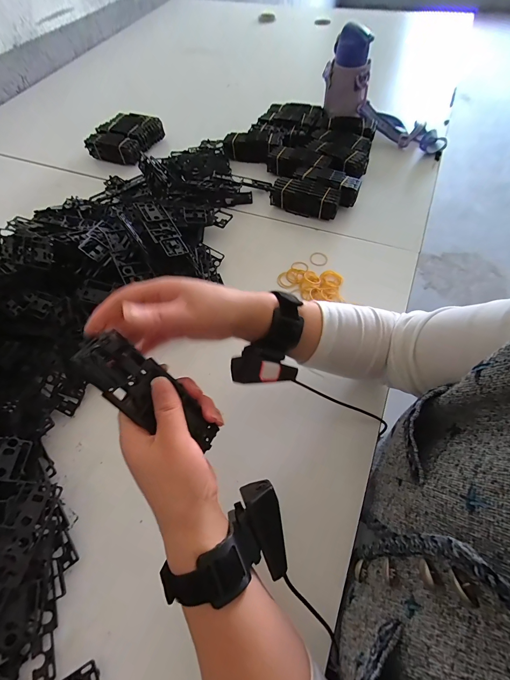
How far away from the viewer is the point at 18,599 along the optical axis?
0.933 ft

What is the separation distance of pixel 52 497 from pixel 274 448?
259mm

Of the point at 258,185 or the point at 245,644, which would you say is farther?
the point at 258,185

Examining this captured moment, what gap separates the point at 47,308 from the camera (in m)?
0.437

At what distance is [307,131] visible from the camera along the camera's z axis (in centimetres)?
67.4

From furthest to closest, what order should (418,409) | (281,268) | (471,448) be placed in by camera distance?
(281,268) > (418,409) > (471,448)

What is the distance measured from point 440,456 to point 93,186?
776mm

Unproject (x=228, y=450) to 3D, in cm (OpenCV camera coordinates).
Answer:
(-3.5, 14.7, 40.5)

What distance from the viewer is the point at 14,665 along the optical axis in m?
0.278

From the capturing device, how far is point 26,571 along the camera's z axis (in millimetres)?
290

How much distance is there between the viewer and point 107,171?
2.321ft

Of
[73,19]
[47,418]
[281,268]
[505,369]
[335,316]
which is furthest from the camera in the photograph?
[73,19]

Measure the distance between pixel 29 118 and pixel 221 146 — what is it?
127.0 cm

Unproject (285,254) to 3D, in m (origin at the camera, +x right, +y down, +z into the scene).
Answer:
(0.059, -0.168, 0.594)

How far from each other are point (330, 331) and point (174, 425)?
188 millimetres

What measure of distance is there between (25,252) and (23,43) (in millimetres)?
976

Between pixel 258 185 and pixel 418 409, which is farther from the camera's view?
pixel 258 185

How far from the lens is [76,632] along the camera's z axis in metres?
0.296

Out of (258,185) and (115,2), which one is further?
(115,2)

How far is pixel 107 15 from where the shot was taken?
110.8cm

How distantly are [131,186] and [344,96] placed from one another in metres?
0.518

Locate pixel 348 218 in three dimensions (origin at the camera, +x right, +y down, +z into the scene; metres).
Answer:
(0.181, -0.235, 0.590)

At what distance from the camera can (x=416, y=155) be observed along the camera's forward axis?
0.700m
